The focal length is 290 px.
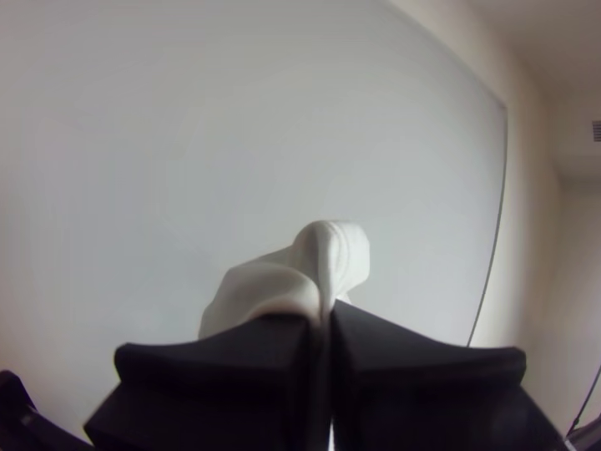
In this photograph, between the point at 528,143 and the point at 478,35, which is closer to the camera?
the point at 478,35

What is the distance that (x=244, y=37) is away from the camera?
0.476 meters

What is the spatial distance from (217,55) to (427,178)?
58.4 centimetres

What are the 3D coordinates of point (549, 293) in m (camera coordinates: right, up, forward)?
(1.565, -0.426, 1.275)

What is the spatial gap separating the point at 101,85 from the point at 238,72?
0.258 meters

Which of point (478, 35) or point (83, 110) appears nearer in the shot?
point (83, 110)

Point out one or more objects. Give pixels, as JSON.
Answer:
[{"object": "t-shirt", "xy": [273, 285]}]

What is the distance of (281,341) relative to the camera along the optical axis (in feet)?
0.202

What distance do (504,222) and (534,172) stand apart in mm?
467

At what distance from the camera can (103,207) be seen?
1.285 feet

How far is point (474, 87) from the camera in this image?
807mm

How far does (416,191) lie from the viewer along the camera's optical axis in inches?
27.03

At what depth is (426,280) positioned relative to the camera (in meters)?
0.727

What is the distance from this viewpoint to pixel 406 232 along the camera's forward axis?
0.678 metres

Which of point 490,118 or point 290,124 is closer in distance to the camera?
point 290,124

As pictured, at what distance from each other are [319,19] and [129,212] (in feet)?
1.853

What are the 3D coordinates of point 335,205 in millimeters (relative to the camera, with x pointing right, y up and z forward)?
(72, 42, 585)

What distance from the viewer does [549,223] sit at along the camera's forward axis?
1.201 metres
